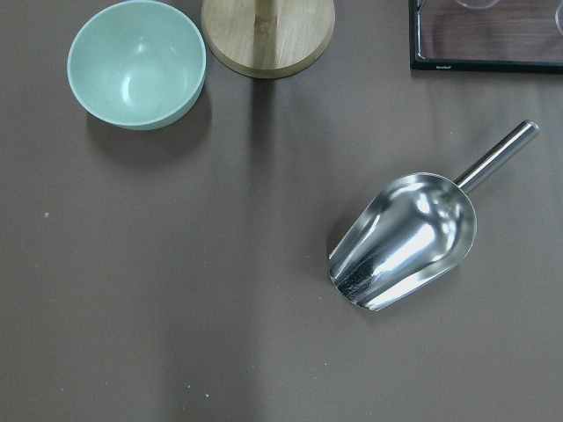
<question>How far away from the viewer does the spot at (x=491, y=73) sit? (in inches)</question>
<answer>About 17.9 in.</answer>
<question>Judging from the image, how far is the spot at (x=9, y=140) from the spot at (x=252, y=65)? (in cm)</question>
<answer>About 27.7 cm.</answer>
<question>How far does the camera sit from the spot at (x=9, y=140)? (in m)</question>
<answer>About 0.441 m.</answer>
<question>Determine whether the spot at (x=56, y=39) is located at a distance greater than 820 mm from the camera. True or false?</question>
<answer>False.</answer>
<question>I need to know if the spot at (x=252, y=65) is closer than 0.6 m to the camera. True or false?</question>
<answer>True.</answer>
